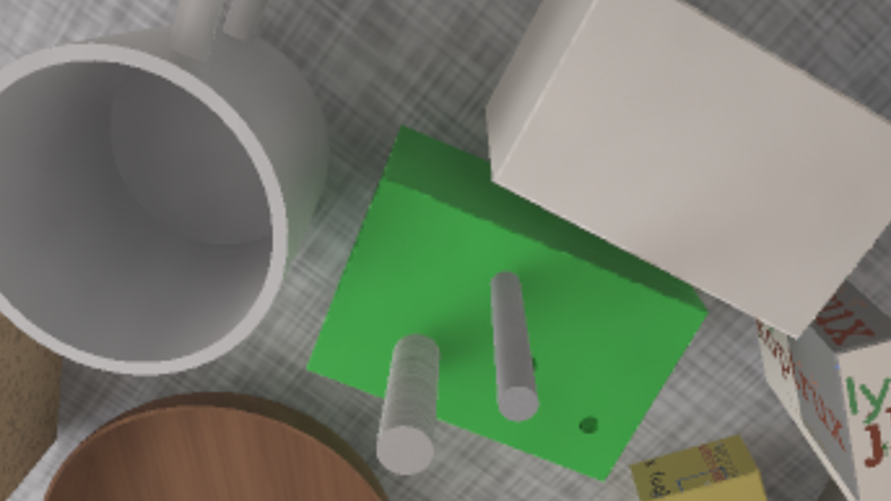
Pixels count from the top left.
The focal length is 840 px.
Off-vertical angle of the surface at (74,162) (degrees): 3 deg
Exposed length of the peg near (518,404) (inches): 2.7 in
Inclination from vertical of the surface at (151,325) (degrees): 1 deg
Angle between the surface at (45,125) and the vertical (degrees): 2 deg
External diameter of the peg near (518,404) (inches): 0.3 in
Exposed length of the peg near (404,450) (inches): 2.0 in
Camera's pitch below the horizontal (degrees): 71 deg
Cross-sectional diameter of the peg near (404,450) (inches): 0.5 in
